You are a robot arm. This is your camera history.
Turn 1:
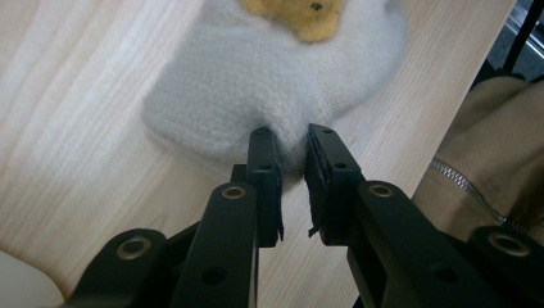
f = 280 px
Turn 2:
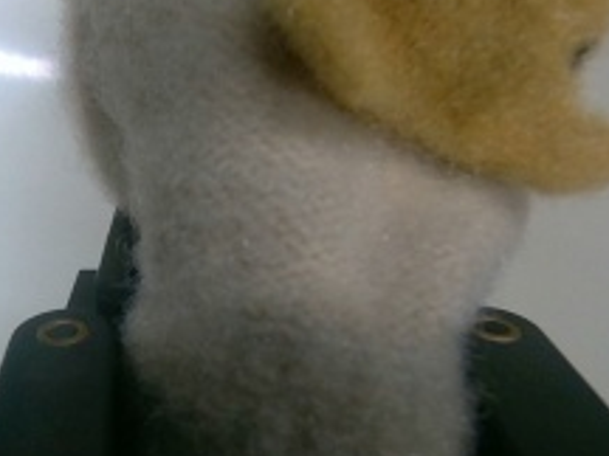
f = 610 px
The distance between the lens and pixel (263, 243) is 2.5 inches.
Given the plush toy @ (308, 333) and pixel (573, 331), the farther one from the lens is pixel (573, 331).
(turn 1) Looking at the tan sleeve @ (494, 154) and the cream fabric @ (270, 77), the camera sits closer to the cream fabric.
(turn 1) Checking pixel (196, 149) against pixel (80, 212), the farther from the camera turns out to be pixel (80, 212).
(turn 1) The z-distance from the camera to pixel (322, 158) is 3.5 inches.
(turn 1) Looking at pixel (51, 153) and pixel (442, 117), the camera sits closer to pixel (51, 153).
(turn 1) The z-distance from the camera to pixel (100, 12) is 6.2 inches.
